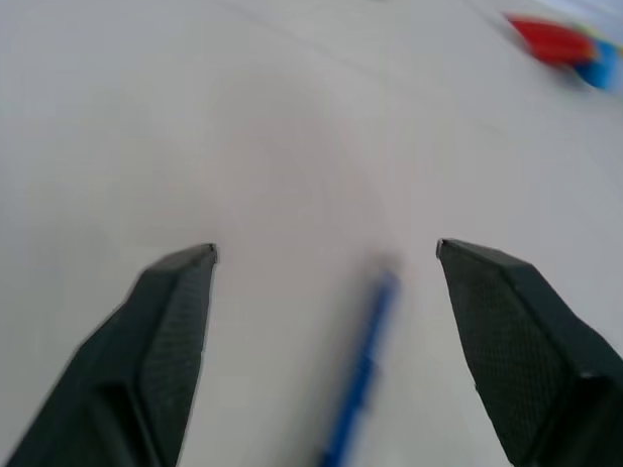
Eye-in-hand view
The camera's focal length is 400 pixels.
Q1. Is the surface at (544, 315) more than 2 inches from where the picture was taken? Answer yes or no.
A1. yes

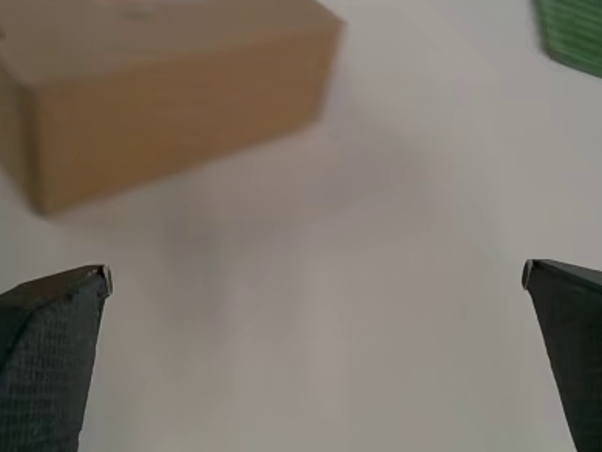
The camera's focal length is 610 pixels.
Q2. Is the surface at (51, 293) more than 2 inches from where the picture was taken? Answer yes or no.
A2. yes

